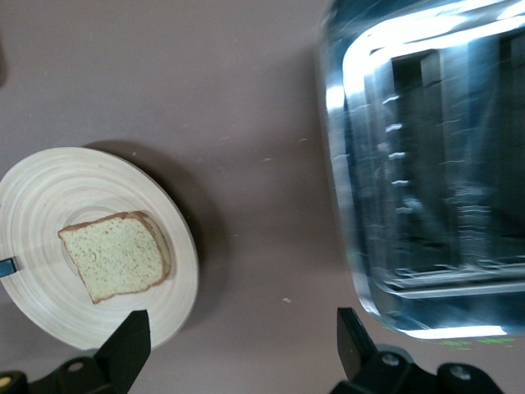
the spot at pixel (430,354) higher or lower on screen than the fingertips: lower
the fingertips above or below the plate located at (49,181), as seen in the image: below
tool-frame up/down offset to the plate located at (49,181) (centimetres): 5.2 up
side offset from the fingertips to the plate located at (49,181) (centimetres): 27.4 left
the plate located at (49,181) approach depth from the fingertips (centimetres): 26.7
